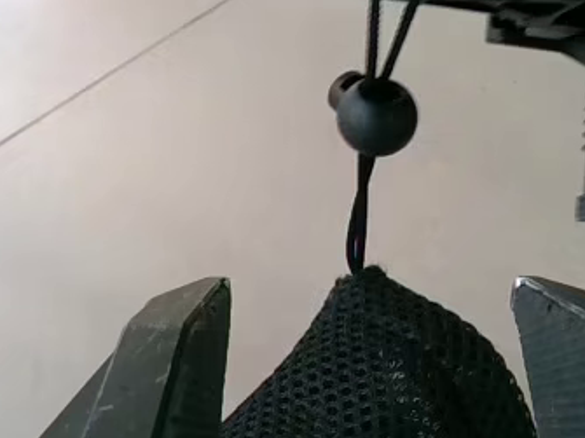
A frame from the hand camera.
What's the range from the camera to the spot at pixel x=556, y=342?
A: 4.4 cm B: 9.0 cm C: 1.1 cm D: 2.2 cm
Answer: B
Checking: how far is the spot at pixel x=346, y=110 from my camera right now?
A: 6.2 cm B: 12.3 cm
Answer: B
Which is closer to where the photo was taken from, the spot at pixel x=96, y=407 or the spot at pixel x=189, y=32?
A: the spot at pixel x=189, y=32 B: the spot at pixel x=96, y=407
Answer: B
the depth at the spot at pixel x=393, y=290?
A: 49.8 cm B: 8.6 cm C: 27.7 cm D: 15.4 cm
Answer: D
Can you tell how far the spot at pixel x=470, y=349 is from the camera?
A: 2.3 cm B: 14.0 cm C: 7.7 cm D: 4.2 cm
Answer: B
